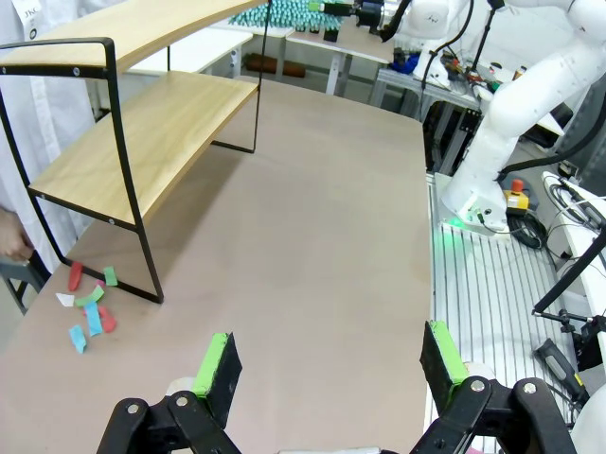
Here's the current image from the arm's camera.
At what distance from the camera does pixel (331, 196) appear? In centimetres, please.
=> Looks like 67.3cm.
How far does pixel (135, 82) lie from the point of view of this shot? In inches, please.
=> Around 41.7in.
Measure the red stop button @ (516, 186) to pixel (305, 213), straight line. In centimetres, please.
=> I'd say 73.4cm.
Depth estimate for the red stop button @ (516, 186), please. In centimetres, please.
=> About 93.3cm.
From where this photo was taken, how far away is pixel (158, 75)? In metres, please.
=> Its depth is about 1.013m.
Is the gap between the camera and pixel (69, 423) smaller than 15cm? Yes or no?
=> no
